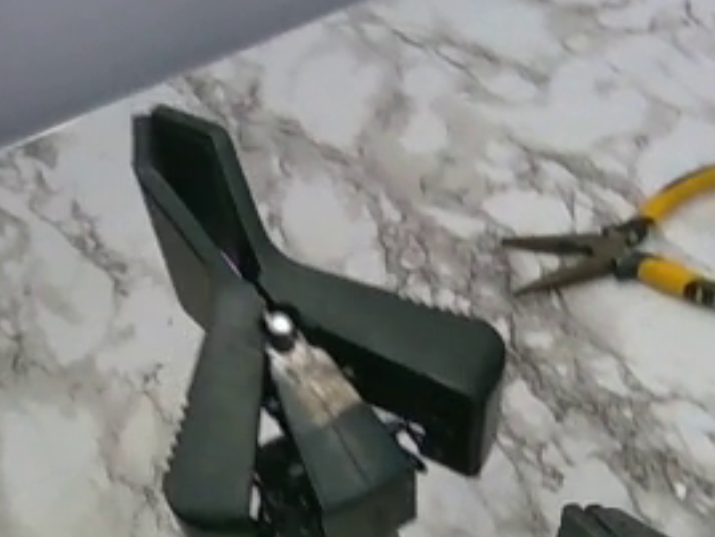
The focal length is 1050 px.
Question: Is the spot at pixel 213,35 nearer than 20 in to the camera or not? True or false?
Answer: False

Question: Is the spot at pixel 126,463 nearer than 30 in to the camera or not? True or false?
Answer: True

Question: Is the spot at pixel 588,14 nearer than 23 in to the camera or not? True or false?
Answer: False

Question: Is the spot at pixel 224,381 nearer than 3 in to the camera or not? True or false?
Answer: False

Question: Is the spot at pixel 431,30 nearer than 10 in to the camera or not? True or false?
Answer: False

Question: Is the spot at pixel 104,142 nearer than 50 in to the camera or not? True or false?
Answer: True

